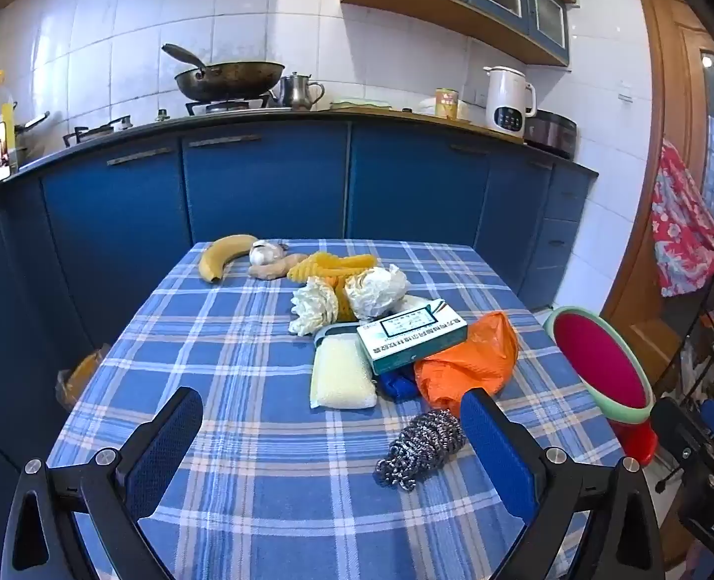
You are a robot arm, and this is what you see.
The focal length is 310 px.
Tell me the distance from the camera to the banana @ (223, 253). (in cm)

45.3 centimetres from the camera.

Could you tell me how far apart the orange plastic bag @ (471, 359) and the spot at pixel (447, 226) really are, in cm?

Estimated: 73.1 centimetres.

How far is the green-and-white box @ (410, 334) from the kettle @ (507, 100), in cm?

I'd say 111.9 centimetres.

Is the green-and-white box @ (410, 334) out past 57 centimetres from the camera? Reply YES or NO.

NO

Is the yellow sponge @ (341, 374) located more distant from the camera compared to the spot at pixel (512, 437)? Reply YES or NO.

YES

Can you tell me which is farther away, the wok @ (227, 77) or the blue plaid table @ (242, 458)?

The wok.

I want to know how far the kettle @ (507, 100) is from the camera. (in cm)

Approximately 89.5 centimetres.

Which sits closer to the camera, the orange plastic bag @ (471, 359) or the steel scourer @ (423, 446), in this frame?

The steel scourer, it seems.

